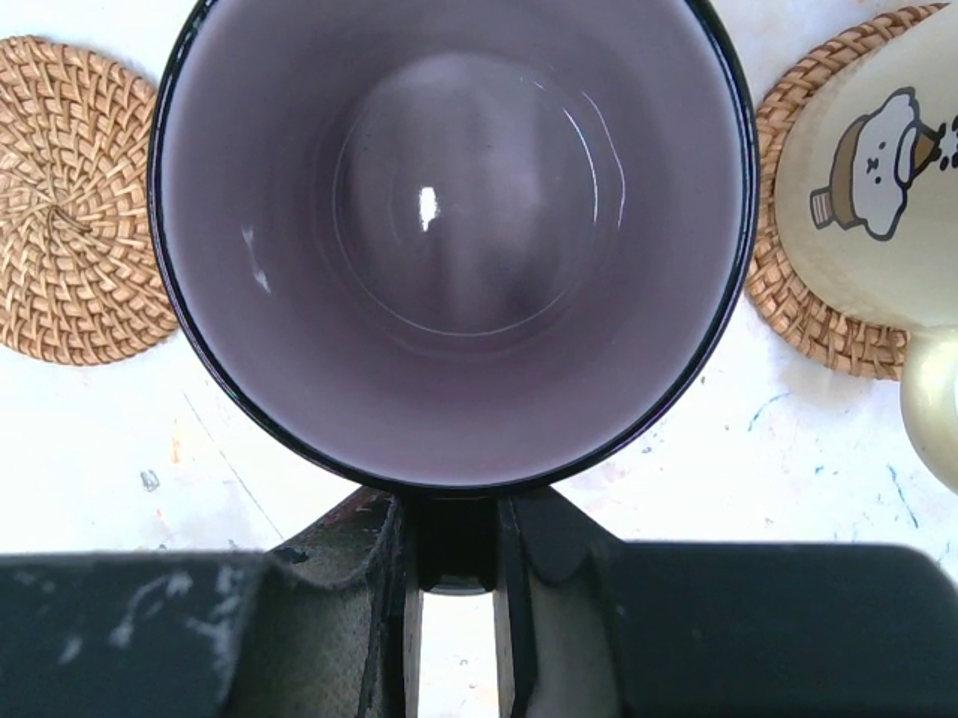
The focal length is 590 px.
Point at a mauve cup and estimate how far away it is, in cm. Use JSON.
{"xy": [454, 225], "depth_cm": 13.4}
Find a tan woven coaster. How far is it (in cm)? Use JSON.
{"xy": [81, 284], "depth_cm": 18.4}
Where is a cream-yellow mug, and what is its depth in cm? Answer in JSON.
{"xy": [865, 180], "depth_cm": 12.7}
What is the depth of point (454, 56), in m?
0.119
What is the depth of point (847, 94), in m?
0.140
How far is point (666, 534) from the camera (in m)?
0.196
